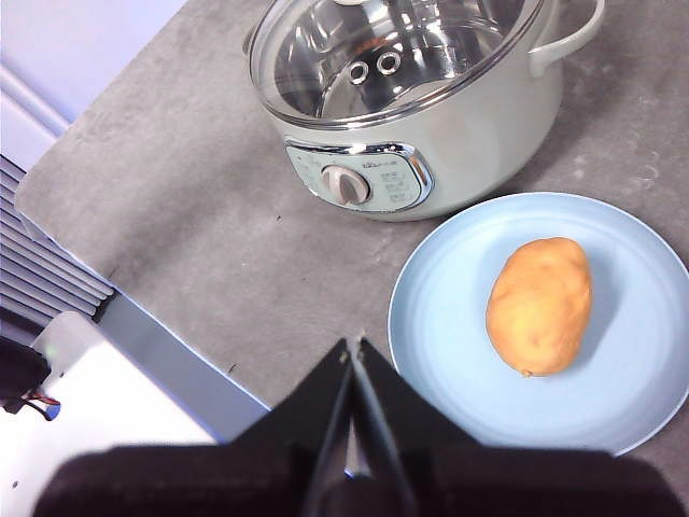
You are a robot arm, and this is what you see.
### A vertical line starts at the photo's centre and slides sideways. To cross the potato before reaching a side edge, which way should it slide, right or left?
Right

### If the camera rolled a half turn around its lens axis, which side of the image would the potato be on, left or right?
Left

